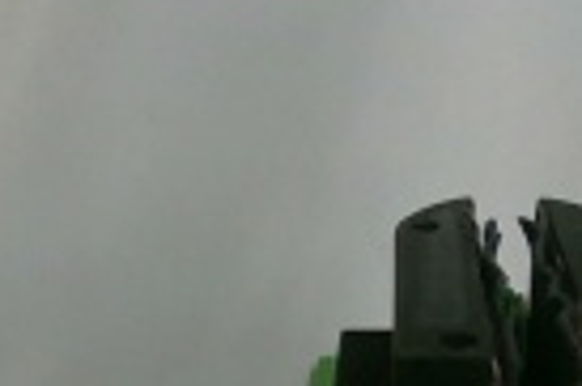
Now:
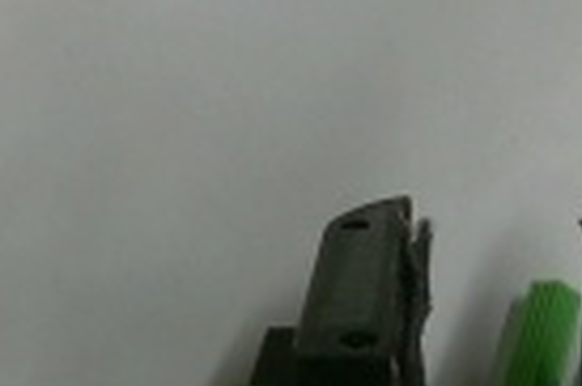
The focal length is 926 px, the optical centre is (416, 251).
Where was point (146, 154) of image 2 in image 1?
[73, 314]
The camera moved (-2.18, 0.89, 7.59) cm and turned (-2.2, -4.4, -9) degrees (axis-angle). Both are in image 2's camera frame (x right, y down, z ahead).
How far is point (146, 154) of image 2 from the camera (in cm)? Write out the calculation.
In image 1: (73, 314)
Lens distortion: small
Without the rotation = (73, 314) rotated by (2.2, 4.4, 9) degrees = (149, 230)
Shift in y = 230 − 154 = 76 px
Pixels from centre = 230 − 251 = -21 px
Depth = (focal length × move down − pixels from centre × move ahead) / shift = (926 × 0.89 − (-21) × 7.59) / 76 = (824.14 − (-159.39)) / 76 = 983.53 / 76 = 12.9 cm
